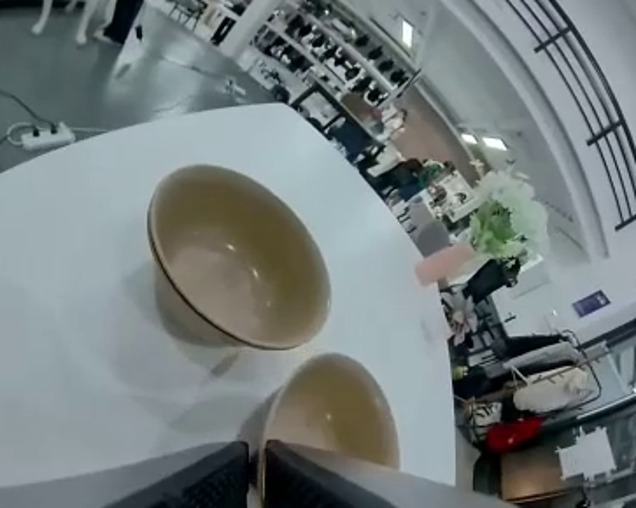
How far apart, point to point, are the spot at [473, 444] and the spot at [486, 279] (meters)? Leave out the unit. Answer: 2.33
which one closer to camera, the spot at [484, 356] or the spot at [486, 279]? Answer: spot at [486, 279]
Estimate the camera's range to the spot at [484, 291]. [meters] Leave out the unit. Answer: 2.73
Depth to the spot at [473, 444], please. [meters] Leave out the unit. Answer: 2.99
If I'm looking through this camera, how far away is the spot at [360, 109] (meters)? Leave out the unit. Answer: 1.87
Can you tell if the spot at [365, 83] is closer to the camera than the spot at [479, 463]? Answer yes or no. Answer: No.
